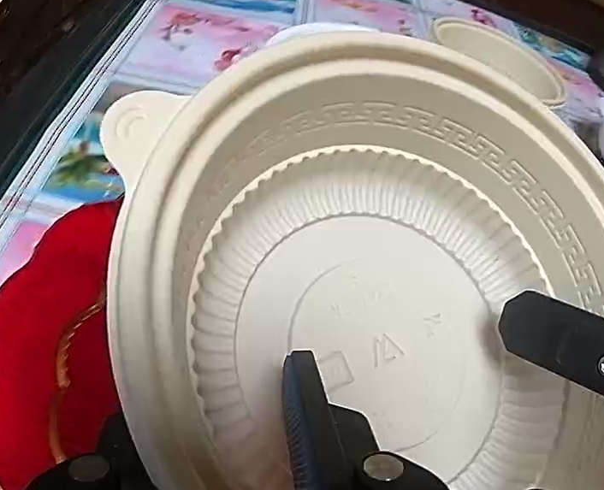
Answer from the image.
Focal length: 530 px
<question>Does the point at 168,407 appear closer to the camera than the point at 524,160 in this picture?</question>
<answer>yes</answer>
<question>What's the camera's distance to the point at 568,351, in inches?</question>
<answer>5 inches</answer>
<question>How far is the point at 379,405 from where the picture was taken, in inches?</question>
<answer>5 inches</answer>
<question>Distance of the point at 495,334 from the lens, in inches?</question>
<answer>6 inches</answer>
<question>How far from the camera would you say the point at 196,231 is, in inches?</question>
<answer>4 inches</answer>
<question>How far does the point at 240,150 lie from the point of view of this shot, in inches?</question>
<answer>5 inches</answer>
